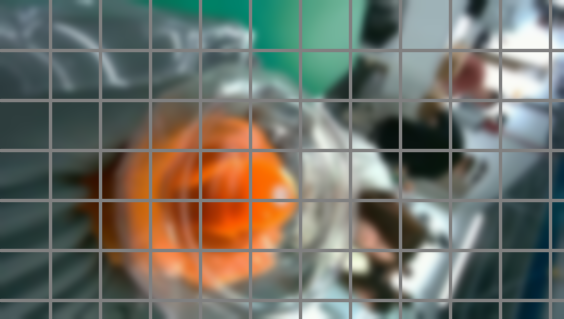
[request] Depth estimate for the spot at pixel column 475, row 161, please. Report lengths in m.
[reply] 1.66 metres
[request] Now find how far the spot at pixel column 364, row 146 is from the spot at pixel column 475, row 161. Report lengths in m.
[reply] 1.13 metres
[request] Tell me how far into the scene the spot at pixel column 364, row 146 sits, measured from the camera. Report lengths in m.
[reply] 0.93 metres
